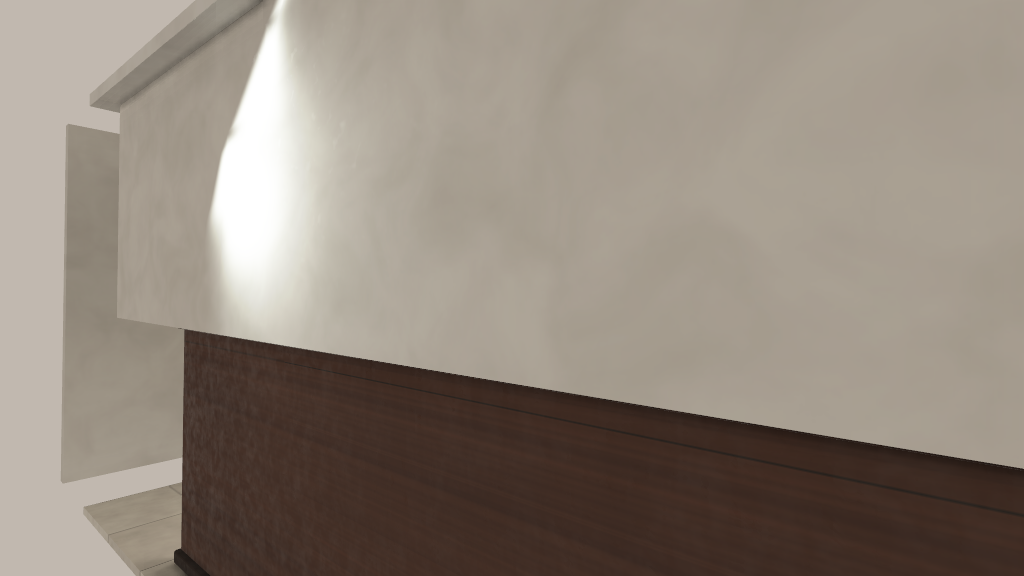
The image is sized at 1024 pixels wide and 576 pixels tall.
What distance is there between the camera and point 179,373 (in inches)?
174.09

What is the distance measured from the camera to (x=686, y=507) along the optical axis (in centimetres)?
104.2

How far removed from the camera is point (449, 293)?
141.1 cm

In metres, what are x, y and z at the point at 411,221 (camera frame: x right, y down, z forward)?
(-0.298, -0.197, 1.516)

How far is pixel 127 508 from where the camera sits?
3.428 metres

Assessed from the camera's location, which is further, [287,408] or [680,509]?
[287,408]

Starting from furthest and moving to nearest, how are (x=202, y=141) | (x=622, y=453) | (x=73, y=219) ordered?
(x=73, y=219)
(x=202, y=141)
(x=622, y=453)

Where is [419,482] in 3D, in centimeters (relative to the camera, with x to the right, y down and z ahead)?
(-28.2, 59.3, 155.7)

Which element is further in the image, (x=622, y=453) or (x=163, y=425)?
(x=163, y=425)

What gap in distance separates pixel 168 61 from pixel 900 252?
3.321 meters

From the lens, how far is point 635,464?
43.81 inches

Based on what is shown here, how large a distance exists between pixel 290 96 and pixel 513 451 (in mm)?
1587

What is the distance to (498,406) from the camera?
4.466ft

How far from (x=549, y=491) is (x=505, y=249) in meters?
0.607

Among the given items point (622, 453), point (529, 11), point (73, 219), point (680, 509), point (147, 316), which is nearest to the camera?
point (680, 509)

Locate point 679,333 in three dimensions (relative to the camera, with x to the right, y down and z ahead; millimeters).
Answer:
(329, 89, 1003)

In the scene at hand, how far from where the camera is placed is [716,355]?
0.959 m

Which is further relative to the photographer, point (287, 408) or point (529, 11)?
point (287, 408)

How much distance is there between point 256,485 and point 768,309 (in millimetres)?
2215

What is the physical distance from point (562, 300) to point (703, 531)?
552 millimetres

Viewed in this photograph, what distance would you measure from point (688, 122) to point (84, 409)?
4829 mm

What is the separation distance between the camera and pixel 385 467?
1663mm

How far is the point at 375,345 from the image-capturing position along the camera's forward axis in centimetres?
162.1
